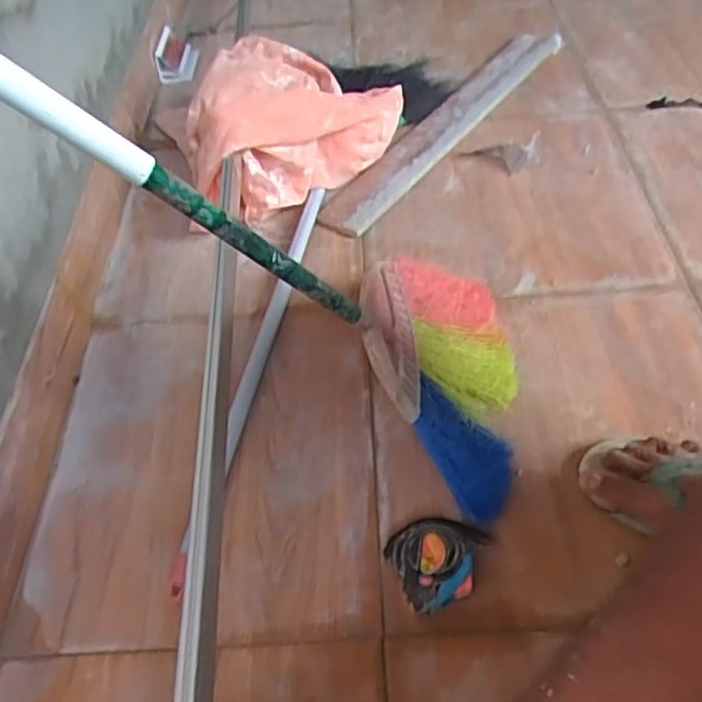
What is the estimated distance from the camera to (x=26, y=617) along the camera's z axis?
630 millimetres

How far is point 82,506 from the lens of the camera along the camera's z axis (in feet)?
2.288

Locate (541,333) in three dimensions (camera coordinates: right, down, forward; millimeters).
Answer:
(223, -21, 802)

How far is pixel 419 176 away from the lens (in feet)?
3.262

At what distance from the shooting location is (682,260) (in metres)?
0.851

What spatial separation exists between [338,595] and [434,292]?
0.352 metres

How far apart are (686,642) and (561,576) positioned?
0.996 ft

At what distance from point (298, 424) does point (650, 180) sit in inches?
24.79

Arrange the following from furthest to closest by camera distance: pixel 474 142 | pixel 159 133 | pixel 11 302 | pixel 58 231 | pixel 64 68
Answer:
pixel 159 133
pixel 474 142
pixel 64 68
pixel 58 231
pixel 11 302

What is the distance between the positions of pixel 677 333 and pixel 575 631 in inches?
14.86

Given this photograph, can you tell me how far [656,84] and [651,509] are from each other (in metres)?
0.822

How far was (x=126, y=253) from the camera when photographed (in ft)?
3.157

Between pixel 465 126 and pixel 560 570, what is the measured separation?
70.9 cm

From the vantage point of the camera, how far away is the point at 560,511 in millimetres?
653

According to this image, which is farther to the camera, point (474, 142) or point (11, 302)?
point (474, 142)

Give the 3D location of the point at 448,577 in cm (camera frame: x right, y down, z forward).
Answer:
(8.3, 19.2, 57.9)

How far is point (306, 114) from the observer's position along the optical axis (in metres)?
0.930

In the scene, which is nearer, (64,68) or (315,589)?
(315,589)

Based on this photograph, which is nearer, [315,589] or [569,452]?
[315,589]

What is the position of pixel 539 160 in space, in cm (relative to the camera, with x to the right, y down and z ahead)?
(27.7, -28.1, 100.2)

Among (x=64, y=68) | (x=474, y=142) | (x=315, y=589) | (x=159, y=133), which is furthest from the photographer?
(x=159, y=133)

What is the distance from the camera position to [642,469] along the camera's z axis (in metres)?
0.639

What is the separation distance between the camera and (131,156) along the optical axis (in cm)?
44.3
